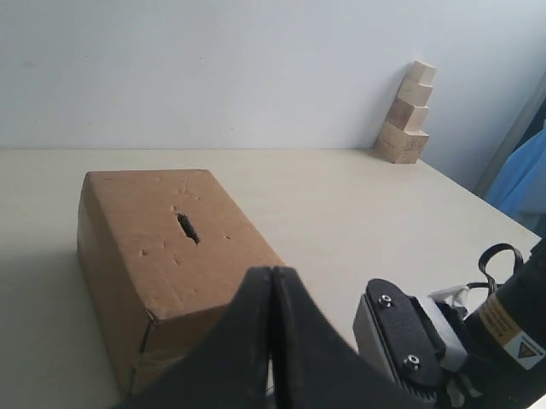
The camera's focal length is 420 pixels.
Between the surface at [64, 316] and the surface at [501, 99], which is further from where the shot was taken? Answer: the surface at [501, 99]
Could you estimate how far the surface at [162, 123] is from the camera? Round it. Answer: around 70 centimeters
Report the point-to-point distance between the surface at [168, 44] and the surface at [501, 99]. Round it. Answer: around 107 centimeters
